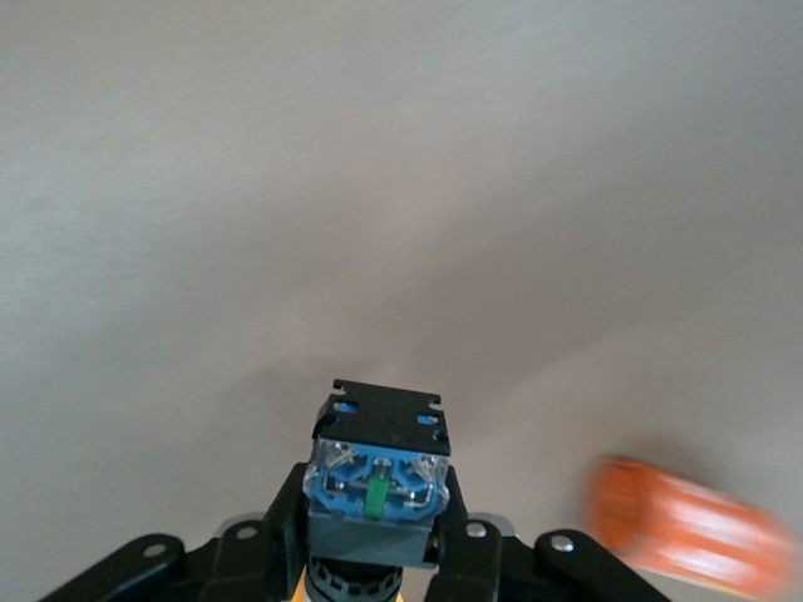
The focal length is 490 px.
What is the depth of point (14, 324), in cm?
17.8
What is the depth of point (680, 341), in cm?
21.4
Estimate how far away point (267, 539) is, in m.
0.113
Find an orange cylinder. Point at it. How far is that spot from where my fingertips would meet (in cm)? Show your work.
Where the fingertips would meet: at (374, 490), depth ≈ 16.4 cm
Orange cylinder: at (668, 526), depth ≈ 20.6 cm
Ahead = object depth − fingertip depth = 20.6 − 16.4 = 4.2 cm
Right of the fingertips ≈ 12.3 cm
Down from the fingertips ≈ 3.2 cm
Total distance = √(ahead² + right² + down²) = √(4.2² + 12.3² + 3.2²) = 13.4 cm
